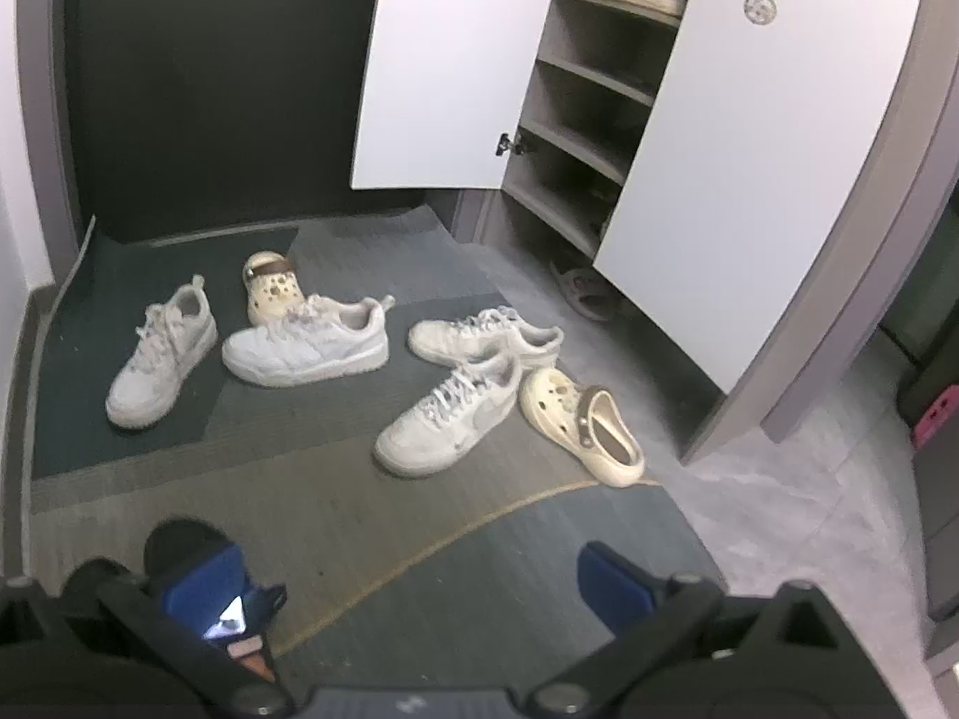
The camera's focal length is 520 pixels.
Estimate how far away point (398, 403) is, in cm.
87.3
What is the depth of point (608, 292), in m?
1.175
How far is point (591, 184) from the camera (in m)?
1.251
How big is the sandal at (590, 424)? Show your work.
Physical span ≈ 25.8 cm
Edge pixels: (528, 374), (644, 469)
Span in pixels = √((644 − 528)² + (469 − 374)²) = 150 px
